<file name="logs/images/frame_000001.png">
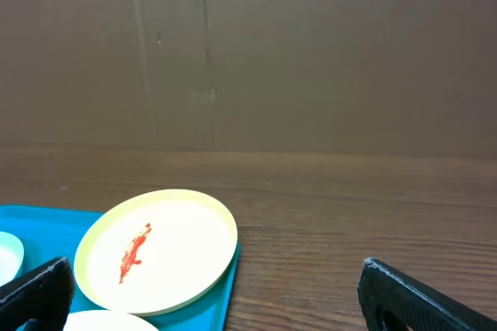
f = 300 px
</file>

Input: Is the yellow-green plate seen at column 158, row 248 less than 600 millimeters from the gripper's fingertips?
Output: yes
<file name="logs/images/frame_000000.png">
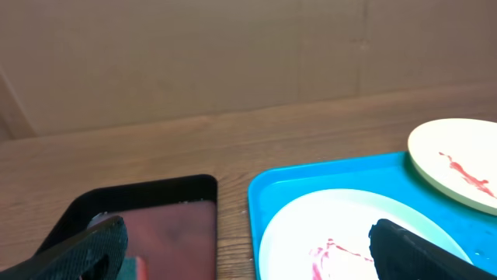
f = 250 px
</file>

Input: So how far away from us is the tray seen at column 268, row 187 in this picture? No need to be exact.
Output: 364 millimeters
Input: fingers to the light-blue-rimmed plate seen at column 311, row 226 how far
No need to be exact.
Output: 220 millimeters
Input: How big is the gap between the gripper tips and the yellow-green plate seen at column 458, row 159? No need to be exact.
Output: 394 millimeters
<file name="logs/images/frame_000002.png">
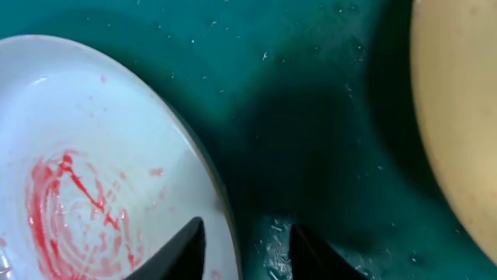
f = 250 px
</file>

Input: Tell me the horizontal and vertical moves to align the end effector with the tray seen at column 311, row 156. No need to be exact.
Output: right: 24 millimeters, then up: 26 millimeters
